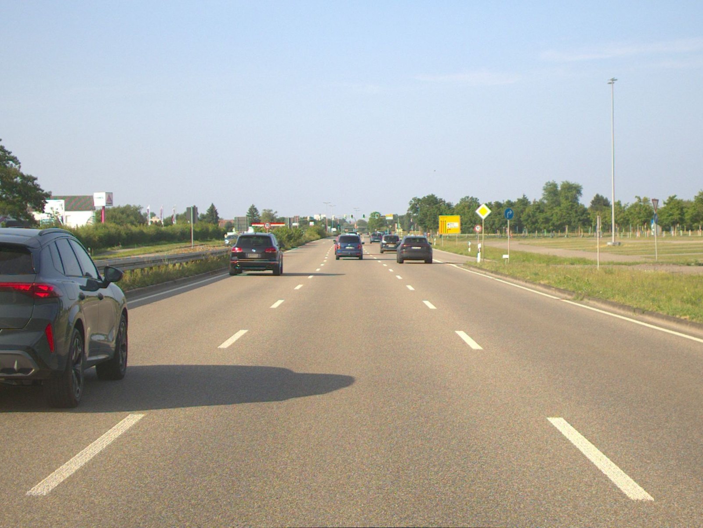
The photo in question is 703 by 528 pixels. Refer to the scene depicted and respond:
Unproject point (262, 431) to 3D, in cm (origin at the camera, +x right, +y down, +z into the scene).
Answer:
(-71, 132, 1196)

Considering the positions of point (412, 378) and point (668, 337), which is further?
point (668, 337)

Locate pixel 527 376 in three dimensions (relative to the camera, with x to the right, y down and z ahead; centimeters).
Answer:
(197, 125, 1683)

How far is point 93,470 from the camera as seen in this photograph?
9.94 m

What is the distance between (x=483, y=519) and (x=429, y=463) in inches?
79.5

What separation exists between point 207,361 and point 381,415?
5.84 m

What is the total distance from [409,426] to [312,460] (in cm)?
208

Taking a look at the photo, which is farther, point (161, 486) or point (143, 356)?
point (143, 356)

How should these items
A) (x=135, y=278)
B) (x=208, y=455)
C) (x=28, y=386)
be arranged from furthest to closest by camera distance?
(x=135, y=278) → (x=28, y=386) → (x=208, y=455)

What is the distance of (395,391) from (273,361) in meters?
3.61

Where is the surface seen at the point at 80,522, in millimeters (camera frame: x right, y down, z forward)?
(-1453, 1374, 8104)

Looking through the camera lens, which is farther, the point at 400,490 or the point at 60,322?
the point at 60,322

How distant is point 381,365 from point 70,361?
6.77 m

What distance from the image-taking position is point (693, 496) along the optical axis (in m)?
9.05

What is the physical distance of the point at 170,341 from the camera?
21759mm

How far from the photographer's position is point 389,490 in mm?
9114

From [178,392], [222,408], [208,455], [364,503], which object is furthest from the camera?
[178,392]

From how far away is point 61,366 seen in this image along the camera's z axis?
12.0 meters

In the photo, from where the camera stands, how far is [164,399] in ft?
46.7

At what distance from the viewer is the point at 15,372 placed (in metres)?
11.7

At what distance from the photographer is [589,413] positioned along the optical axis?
1332 centimetres

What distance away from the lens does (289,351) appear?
20.0 m

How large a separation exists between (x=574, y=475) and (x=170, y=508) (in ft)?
9.12
